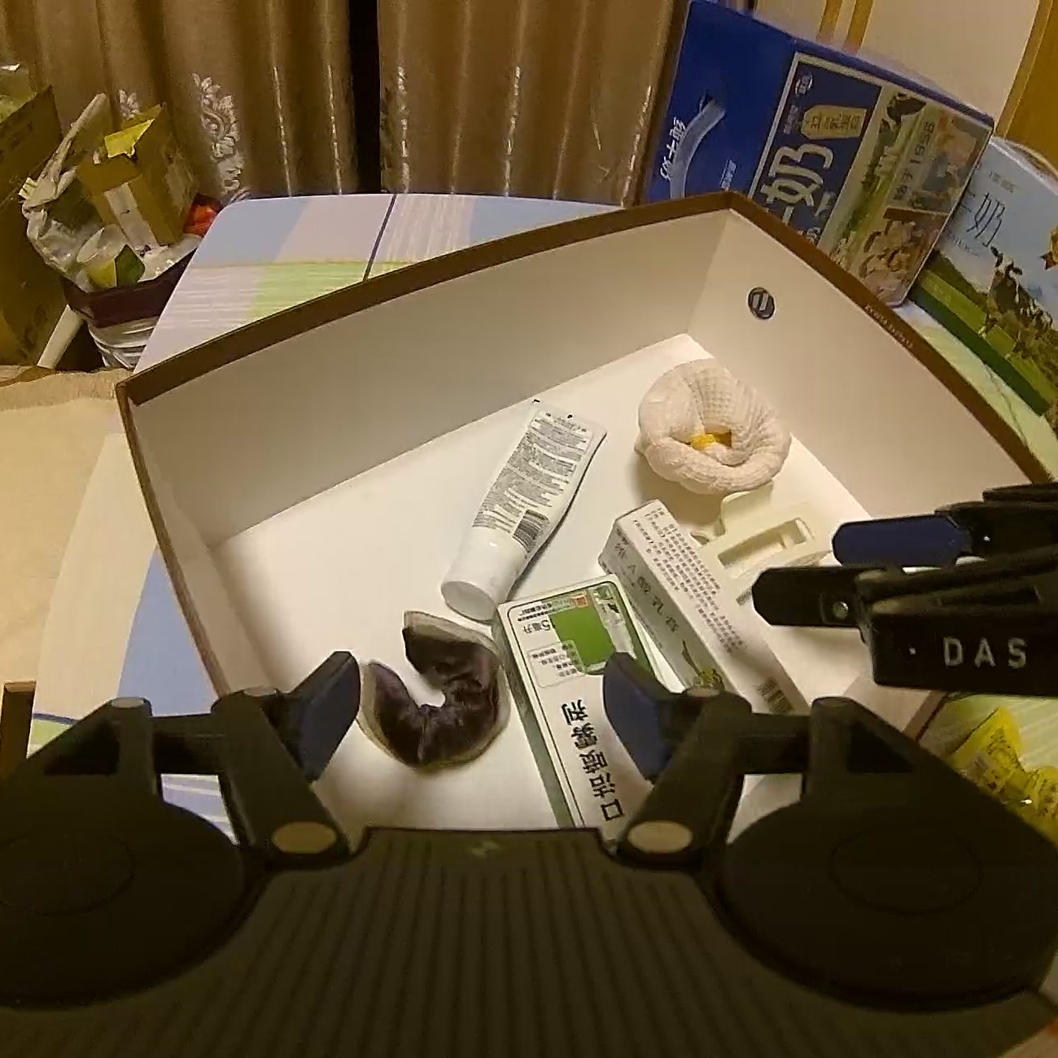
Q1. Let's figure out how wide the tube is. I need it in cm.
A1. 3.6 cm.

Q2. Find the distance between the tube and the camera. I need it in cm.
A2. 30.0 cm.

Q3. From the camera, how far is the brown box at pixel (142, 189)? I need it in cm.
A3. 69.3 cm.

Q4. Could you tell me how far apart the tube at pixel (531, 490) and the brown box at pixel (142, 189) really are? I need it in cm.
A4. 80.5 cm.

